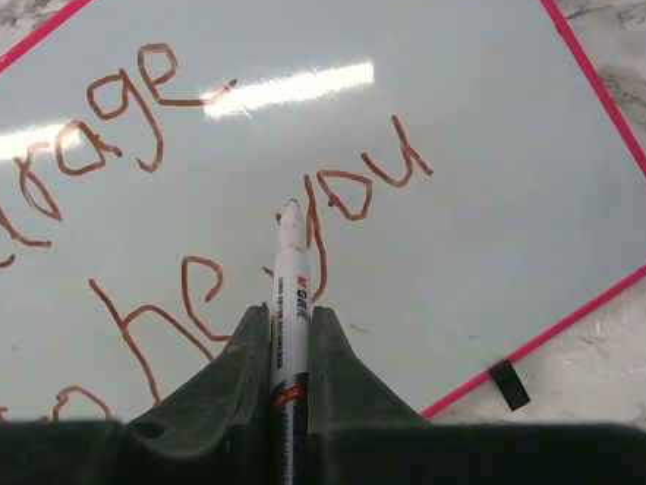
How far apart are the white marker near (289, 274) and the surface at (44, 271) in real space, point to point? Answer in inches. 8.7 in
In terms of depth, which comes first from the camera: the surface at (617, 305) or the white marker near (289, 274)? The white marker near (289, 274)
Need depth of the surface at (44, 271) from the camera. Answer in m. 0.317 m
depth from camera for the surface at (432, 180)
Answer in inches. 12.3 in
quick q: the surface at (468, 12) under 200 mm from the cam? Nope
